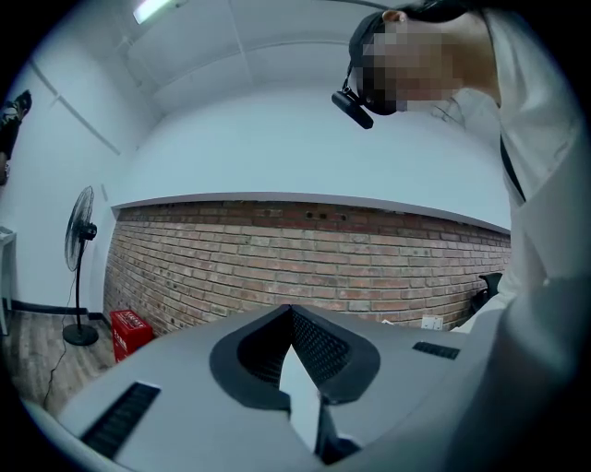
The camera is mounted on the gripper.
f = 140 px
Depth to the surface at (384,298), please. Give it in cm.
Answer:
64.7
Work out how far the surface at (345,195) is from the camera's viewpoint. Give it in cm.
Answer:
67.8
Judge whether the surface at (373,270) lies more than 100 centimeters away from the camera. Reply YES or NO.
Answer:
NO
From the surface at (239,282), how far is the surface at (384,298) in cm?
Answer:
81.2
